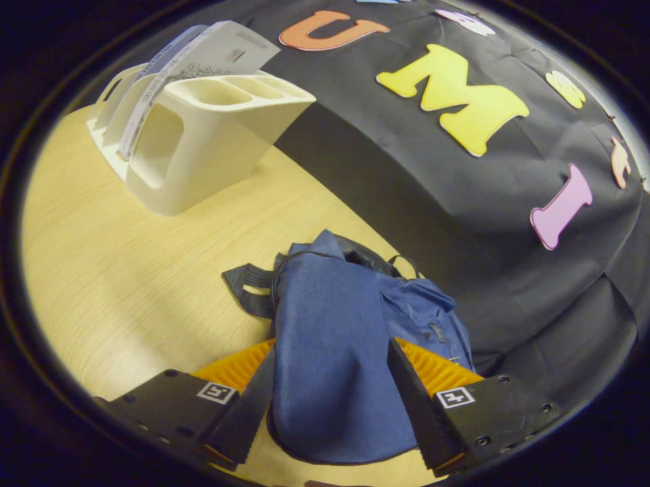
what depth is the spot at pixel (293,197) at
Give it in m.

0.431

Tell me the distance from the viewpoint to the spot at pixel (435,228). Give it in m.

0.530

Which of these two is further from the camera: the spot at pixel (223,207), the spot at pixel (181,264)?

spot at pixel (223,207)

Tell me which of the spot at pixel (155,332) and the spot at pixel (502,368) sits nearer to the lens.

spot at pixel (155,332)

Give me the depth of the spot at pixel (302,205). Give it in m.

0.429

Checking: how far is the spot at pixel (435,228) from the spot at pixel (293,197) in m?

0.367

